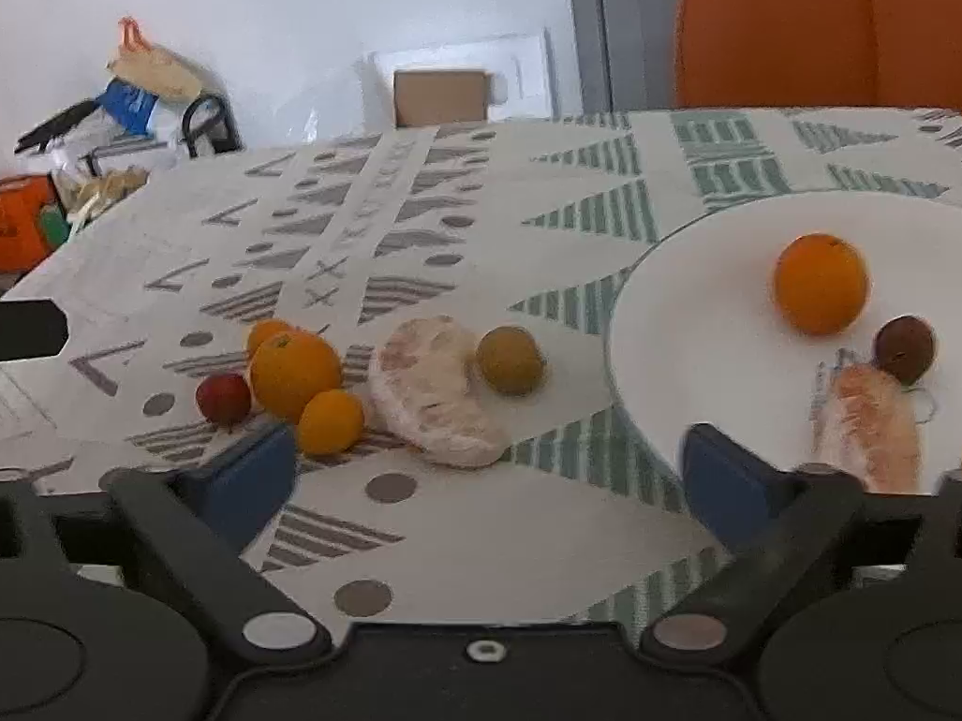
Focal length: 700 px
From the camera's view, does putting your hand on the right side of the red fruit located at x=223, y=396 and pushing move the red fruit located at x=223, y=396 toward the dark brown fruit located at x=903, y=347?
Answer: no
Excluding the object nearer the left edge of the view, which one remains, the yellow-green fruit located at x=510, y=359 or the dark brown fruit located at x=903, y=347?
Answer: the dark brown fruit
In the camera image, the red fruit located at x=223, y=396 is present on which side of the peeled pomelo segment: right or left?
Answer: left
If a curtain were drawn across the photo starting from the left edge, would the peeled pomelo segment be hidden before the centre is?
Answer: no
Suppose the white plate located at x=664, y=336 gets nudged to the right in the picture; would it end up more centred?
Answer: no
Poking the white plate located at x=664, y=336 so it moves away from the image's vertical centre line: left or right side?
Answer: left
